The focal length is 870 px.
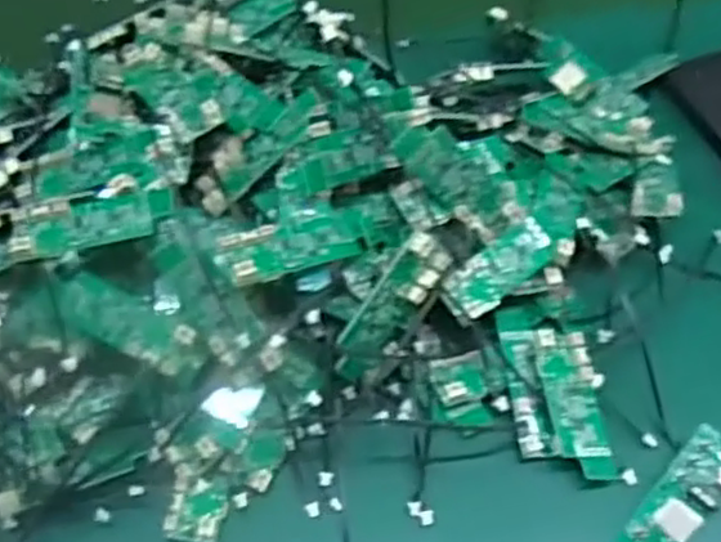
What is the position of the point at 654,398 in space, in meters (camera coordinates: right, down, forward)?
(0.131, 0.057, 0.399)

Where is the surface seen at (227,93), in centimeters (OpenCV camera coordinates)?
(-6.4, -8.4, 41.5)

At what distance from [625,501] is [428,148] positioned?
174 mm

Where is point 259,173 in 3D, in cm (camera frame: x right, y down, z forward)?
(-4.6, -4.4, 39.5)

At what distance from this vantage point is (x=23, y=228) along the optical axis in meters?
0.37

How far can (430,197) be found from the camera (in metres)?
0.40

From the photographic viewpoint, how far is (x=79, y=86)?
407 millimetres

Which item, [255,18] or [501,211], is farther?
[255,18]

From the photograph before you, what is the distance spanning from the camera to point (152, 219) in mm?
368

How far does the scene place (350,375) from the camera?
383 mm

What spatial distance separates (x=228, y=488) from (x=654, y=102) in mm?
328

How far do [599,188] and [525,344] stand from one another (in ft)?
0.33

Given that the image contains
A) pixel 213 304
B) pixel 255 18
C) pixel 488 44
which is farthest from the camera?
pixel 488 44

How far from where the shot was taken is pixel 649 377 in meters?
0.40

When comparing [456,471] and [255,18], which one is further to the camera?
[255,18]

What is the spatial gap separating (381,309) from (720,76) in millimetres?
270

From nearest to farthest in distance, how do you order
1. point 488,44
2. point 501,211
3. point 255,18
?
point 501,211 < point 255,18 < point 488,44

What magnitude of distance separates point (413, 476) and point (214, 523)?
0.292ft

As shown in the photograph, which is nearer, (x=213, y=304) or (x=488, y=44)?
(x=213, y=304)

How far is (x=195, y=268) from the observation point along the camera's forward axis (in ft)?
1.19

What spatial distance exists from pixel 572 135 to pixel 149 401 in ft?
0.84

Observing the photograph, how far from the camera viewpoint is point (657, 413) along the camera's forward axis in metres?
0.40

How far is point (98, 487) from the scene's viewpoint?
0.36 m
